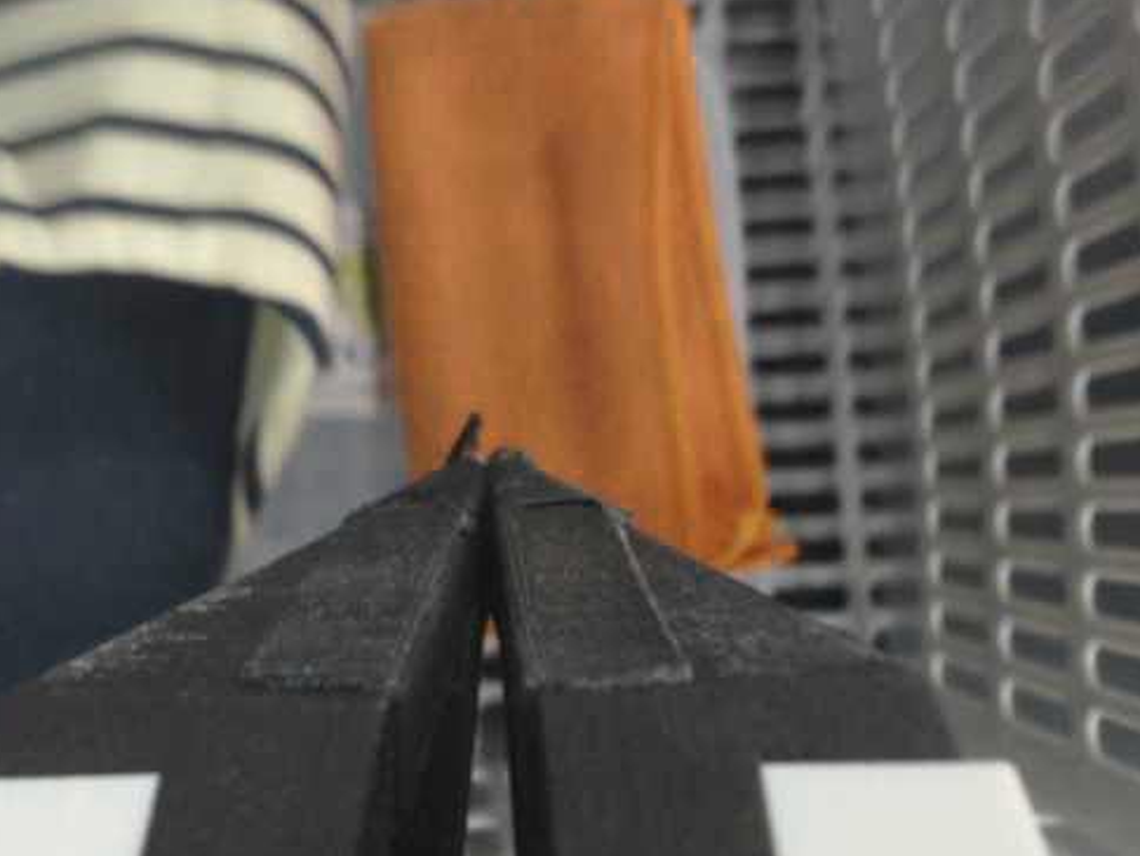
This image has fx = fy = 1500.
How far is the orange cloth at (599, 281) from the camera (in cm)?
37.3
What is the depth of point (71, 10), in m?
0.34
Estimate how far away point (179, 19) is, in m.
0.34
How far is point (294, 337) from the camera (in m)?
0.34
